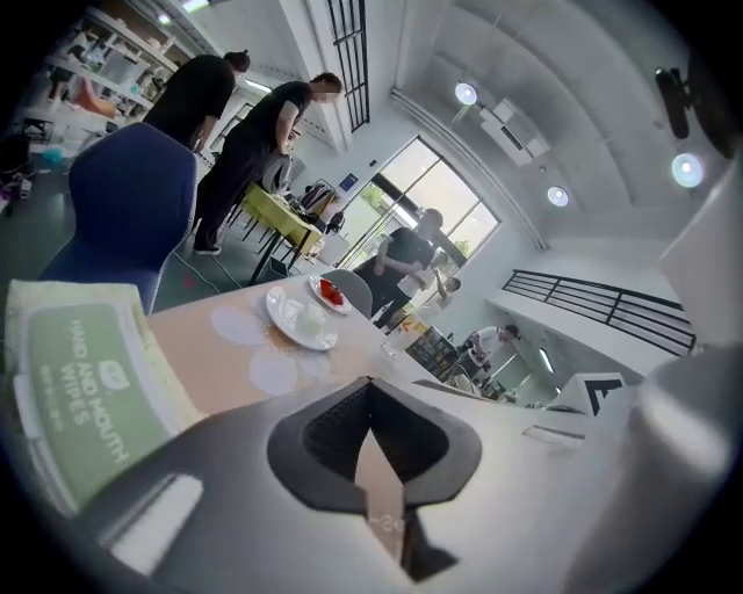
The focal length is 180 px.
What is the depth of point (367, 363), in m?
0.357
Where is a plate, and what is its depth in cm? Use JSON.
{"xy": [287, 312], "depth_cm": 28.6}
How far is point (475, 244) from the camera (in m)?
4.161
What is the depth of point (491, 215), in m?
3.948
